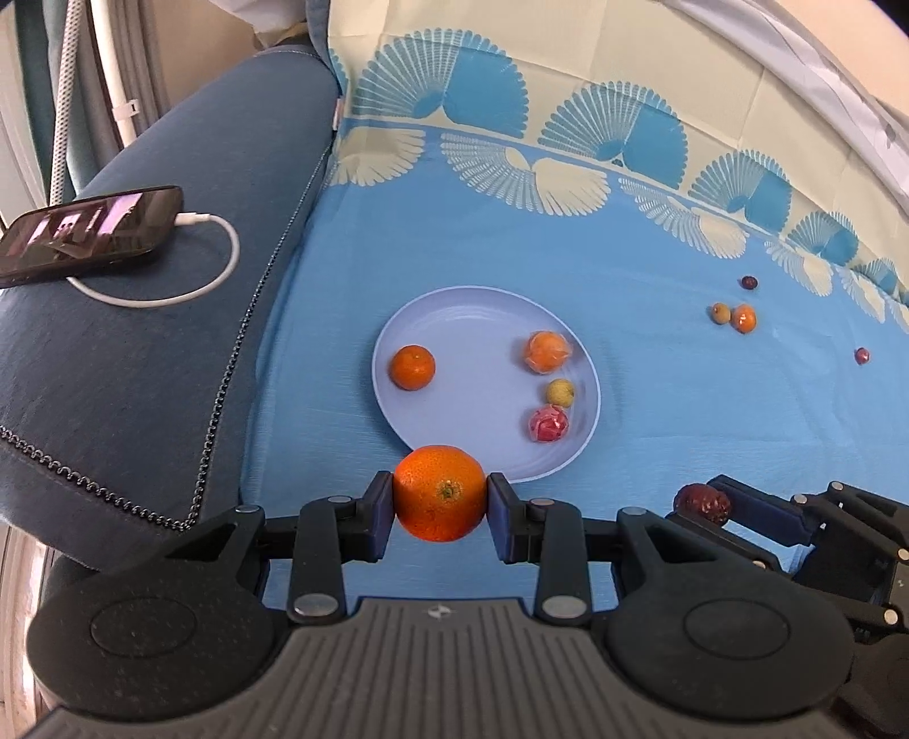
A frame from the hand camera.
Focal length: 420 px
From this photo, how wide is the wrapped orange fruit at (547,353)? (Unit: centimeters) 3.9 centimeters
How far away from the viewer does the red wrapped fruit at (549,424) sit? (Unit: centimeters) 33.6 centimeters
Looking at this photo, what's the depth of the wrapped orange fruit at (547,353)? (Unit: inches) 14.5 inches
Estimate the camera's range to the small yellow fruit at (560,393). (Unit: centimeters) 35.6 centimeters
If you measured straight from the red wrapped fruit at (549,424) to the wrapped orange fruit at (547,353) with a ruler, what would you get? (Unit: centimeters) 6.8 centimeters
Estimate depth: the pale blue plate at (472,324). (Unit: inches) 15.9 inches
